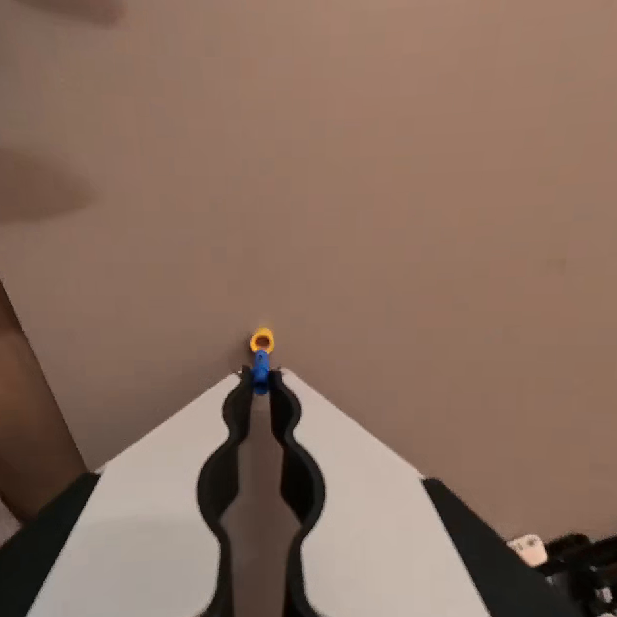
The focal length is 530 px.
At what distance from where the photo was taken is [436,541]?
0.254 ft

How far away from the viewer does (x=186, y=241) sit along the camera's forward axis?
17.0cm

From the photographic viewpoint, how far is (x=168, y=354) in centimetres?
17.5

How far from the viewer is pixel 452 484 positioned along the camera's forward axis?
19.0 centimetres
